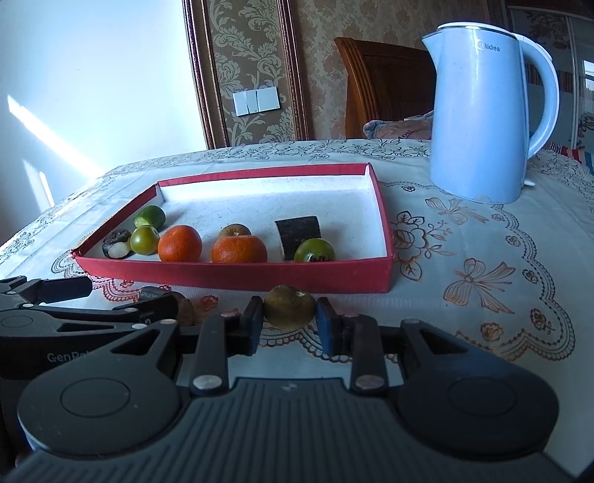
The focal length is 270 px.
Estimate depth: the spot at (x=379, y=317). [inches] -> 6.9
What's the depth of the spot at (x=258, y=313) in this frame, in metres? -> 0.118
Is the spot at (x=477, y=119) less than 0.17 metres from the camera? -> no
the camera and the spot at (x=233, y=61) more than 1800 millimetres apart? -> no
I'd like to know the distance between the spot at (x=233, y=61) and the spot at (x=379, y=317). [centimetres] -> 99.7
